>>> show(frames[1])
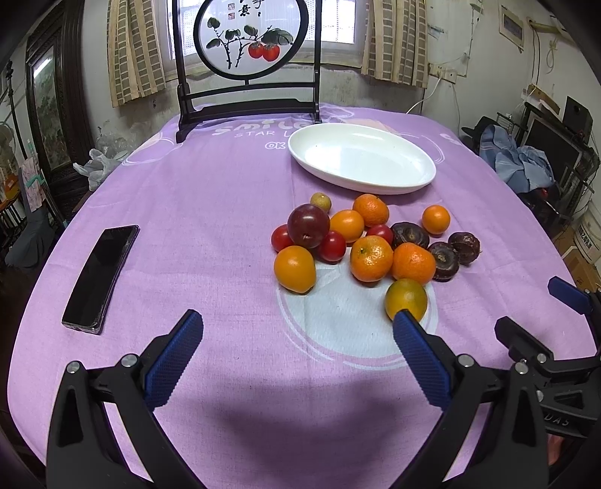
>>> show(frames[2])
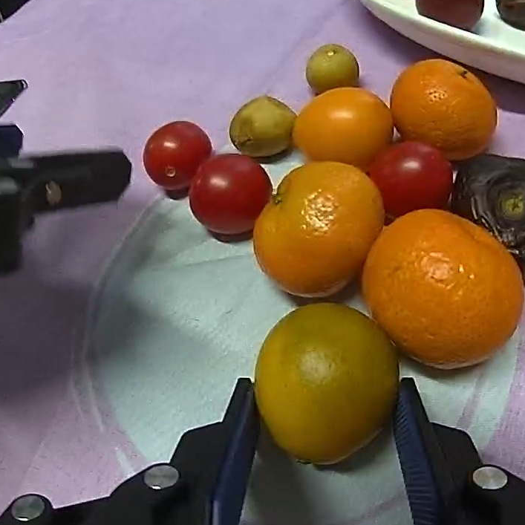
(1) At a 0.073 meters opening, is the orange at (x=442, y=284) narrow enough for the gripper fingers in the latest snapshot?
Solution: yep
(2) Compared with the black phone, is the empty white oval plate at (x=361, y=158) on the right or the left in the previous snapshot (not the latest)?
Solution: right
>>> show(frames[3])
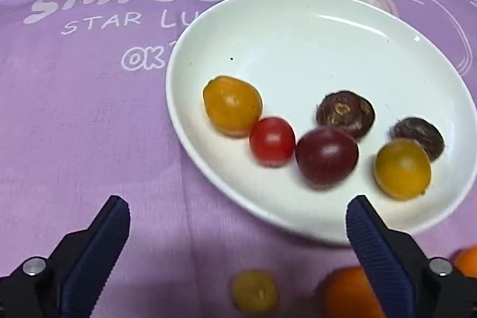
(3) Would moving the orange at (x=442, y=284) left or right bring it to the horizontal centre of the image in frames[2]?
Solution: left
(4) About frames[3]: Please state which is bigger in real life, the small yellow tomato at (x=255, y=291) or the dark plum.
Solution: the dark plum
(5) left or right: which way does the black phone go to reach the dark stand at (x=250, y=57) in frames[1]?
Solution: right
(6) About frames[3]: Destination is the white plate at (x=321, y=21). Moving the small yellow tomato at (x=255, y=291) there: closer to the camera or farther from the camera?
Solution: farther
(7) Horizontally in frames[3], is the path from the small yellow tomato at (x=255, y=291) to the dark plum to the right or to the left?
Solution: right
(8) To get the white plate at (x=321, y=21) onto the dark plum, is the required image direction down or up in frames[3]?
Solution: down
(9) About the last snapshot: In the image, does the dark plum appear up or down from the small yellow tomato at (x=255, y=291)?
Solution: up
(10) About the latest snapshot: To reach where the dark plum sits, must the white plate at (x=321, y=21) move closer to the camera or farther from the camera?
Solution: closer
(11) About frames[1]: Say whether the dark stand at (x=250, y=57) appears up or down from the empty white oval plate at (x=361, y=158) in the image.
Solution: up
